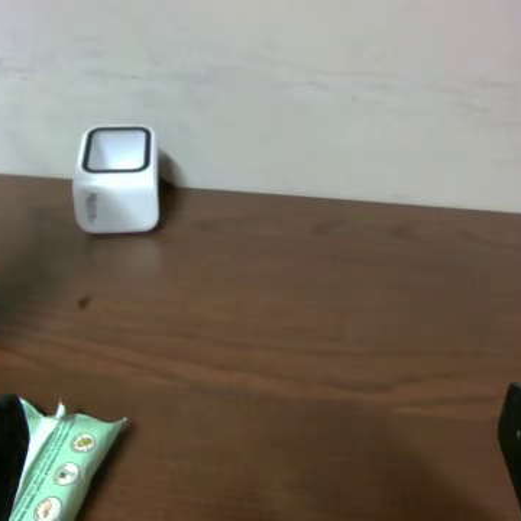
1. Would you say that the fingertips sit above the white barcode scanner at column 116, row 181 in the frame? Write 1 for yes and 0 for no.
0.
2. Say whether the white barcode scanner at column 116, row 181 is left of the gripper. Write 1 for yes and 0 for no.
1
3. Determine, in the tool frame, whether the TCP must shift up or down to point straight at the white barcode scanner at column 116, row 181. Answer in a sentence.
For pointing at the white barcode scanner at column 116, row 181, the required vertical shift in the gripper's frame is down.
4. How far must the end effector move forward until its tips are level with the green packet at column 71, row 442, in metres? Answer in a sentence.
The approach-axis offset between the TCP and the green packet at column 71, row 442 is 0.117 m.
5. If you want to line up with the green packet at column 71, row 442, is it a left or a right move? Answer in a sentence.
The green packet at column 71, row 442 lies to the gripper's left.
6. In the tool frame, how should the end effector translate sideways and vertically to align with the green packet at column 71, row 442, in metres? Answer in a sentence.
In gripper coordinates, pointing the fingers straight at the green packet at column 71, row 442 calls for a shift of 0.100 m left and 0.125 m down.
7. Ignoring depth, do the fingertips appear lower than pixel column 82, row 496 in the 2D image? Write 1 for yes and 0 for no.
0.
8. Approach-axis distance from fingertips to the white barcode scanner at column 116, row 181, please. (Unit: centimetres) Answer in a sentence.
Depth-wise, along the approach, the white barcode scanner at column 116, row 181 lies in front of the fingers by 40.1 cm.
